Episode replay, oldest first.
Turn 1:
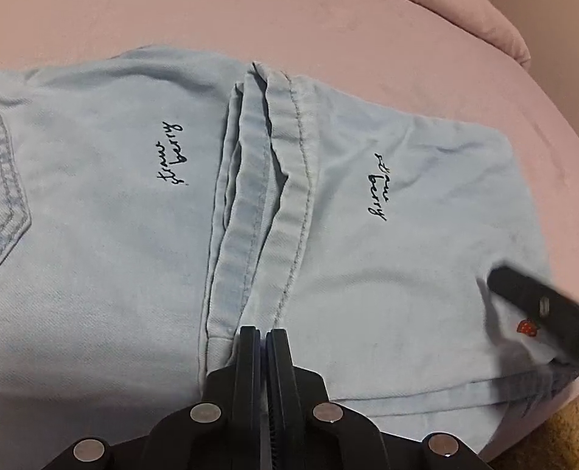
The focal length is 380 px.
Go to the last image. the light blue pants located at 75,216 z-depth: 3.9 in
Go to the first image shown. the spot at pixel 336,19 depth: 12.5 in
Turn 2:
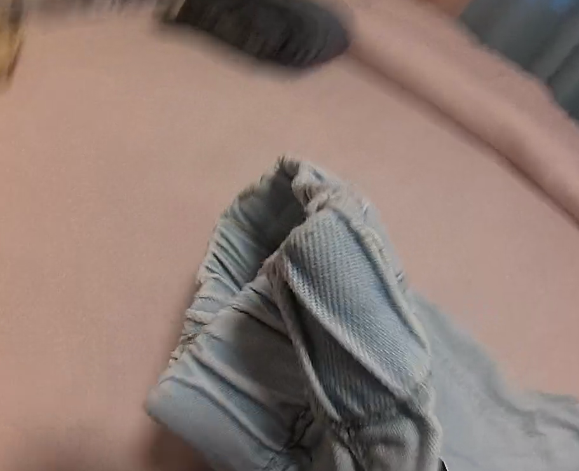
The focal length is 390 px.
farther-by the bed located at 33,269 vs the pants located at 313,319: 3.7 in
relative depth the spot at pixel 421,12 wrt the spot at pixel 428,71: 14.6 in
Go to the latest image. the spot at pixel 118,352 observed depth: 6.0 in
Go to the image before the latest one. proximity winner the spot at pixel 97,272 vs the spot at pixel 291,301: the spot at pixel 97,272
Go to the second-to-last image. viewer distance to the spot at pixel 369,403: 4.4 in
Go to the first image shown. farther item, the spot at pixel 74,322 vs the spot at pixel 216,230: the spot at pixel 216,230
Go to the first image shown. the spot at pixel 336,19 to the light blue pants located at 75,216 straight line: 12.5 in
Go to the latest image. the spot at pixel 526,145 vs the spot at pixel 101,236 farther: the spot at pixel 526,145
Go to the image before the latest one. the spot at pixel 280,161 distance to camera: 5.8 in
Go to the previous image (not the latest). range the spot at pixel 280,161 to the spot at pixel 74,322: 3.8 in
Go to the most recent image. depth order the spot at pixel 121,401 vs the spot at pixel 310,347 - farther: the spot at pixel 121,401
